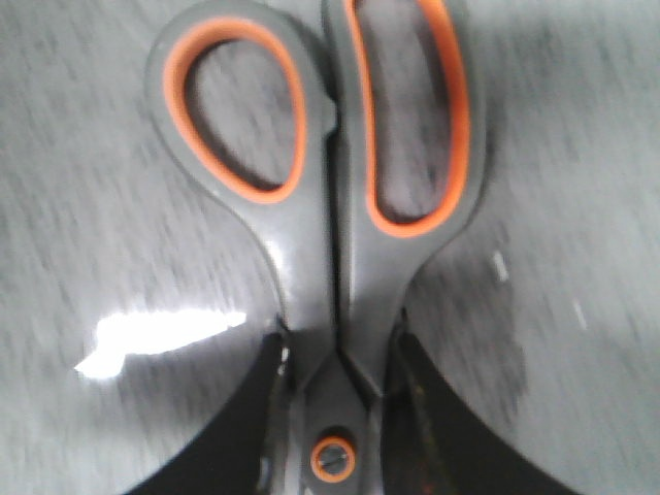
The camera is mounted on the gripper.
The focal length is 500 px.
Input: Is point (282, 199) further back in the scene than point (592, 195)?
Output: Nope
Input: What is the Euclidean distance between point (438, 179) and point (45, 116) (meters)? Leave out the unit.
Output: 0.103
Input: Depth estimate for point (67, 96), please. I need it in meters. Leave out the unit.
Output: 0.132
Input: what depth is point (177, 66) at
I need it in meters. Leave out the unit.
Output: 0.122
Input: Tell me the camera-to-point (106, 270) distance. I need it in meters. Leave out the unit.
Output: 0.133
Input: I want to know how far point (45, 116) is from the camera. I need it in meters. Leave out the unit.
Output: 0.132
